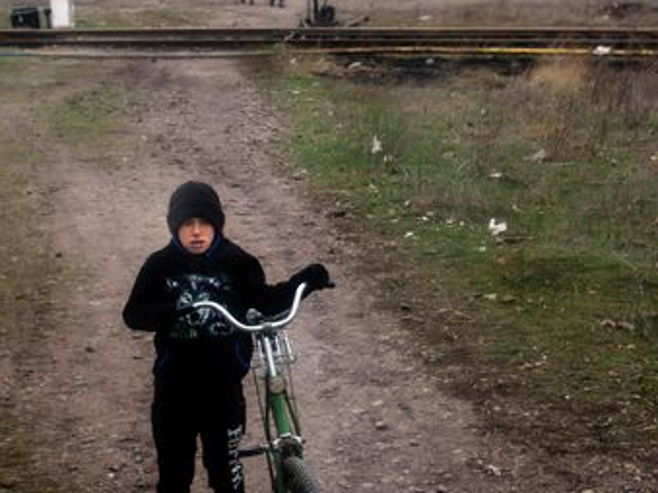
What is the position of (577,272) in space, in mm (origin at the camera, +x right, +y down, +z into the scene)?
(1979, 210, 9397)

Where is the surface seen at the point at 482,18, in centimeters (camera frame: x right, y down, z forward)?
(312, -465, 2396)

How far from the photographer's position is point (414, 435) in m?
6.83

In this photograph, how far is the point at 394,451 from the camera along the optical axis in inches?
262

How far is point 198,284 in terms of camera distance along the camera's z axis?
5.01m

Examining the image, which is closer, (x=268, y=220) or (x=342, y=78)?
(x=268, y=220)

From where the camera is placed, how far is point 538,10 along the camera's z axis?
25.2 meters

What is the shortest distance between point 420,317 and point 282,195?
358cm

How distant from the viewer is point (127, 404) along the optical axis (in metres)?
7.25

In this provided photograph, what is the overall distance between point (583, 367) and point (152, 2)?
23.1 m

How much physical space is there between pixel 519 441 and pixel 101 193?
253 inches

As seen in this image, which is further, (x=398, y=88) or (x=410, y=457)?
(x=398, y=88)

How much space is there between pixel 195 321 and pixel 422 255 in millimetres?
5228

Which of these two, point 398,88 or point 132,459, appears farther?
point 398,88

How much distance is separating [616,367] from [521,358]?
0.62 metres

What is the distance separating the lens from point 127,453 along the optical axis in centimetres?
662

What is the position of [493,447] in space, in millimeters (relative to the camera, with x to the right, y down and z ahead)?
(938, 1145, 6669)

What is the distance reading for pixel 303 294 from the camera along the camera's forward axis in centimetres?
489

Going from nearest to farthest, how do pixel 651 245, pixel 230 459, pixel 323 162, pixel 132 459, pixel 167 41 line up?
pixel 230 459 < pixel 132 459 < pixel 651 245 < pixel 323 162 < pixel 167 41

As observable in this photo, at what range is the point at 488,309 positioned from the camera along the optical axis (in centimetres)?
874

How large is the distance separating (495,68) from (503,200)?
6.93 metres

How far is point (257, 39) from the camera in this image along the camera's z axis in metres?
20.2

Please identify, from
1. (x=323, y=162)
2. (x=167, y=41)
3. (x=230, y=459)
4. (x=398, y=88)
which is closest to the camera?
(x=230, y=459)
